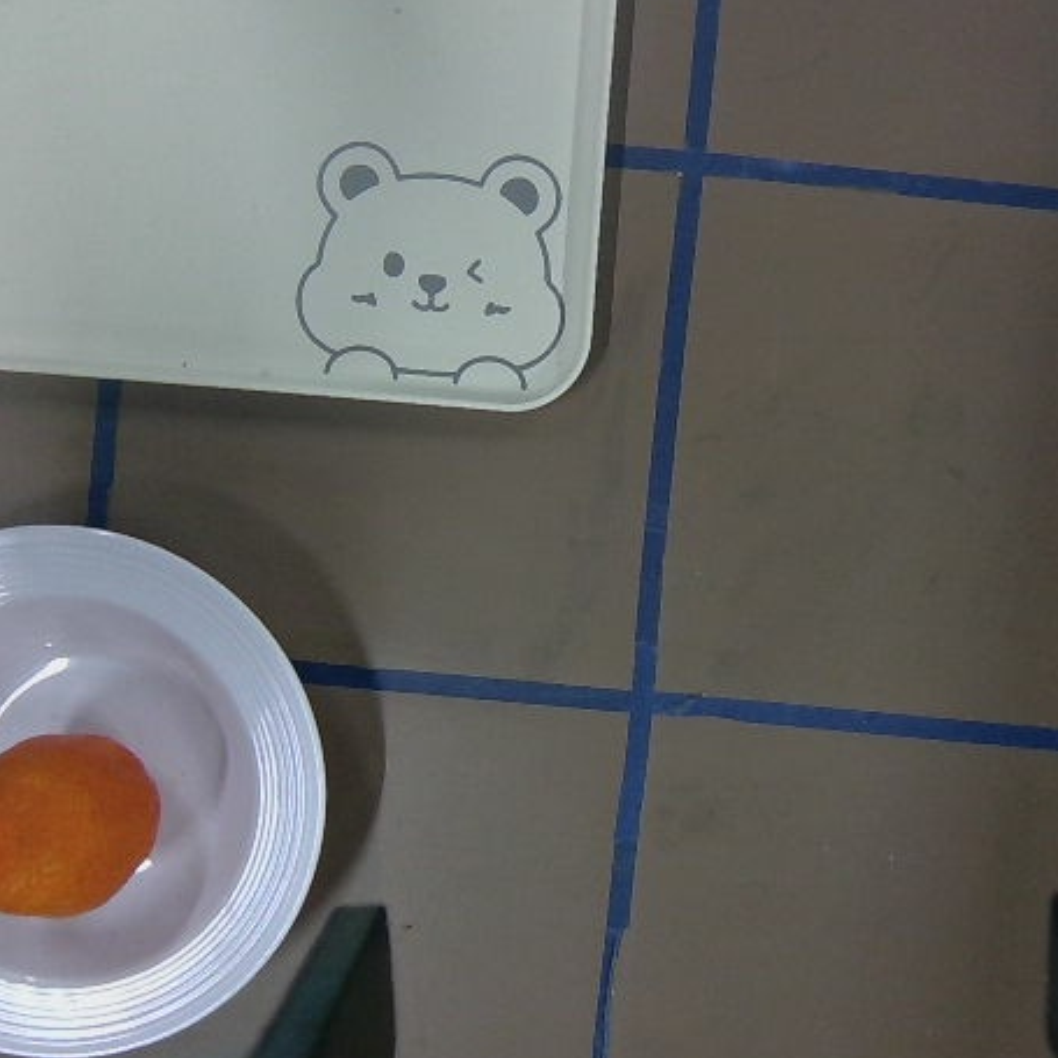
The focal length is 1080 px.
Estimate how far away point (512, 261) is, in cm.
47.4
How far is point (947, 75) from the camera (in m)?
0.476
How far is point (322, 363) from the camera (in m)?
0.474
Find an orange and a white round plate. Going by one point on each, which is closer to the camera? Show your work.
Orange: at (52, 826), depth ≈ 41.2 cm
White round plate: at (26, 633), depth ≈ 46.0 cm
Comparison: 41.2 < 46.0
Closer to the camera: orange
